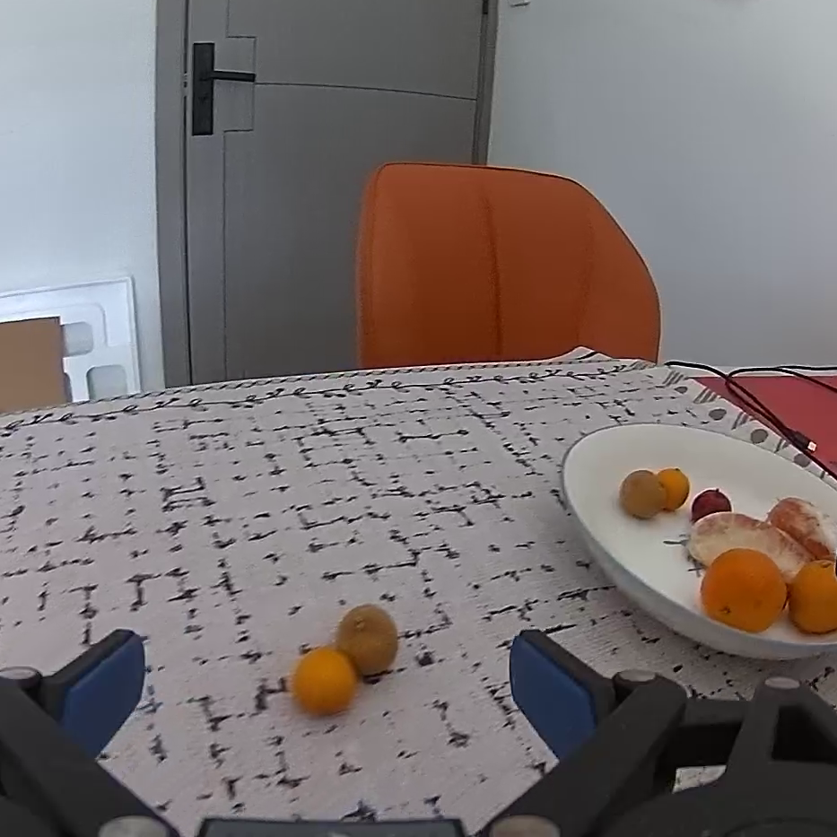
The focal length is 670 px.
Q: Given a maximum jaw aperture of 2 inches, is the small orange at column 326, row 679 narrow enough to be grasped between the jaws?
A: Yes.
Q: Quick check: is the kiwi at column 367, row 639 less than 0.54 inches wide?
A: No.
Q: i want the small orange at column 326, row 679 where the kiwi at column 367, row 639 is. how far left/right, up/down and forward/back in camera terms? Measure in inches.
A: 0.6 right, 0.5 up, 0.6 forward
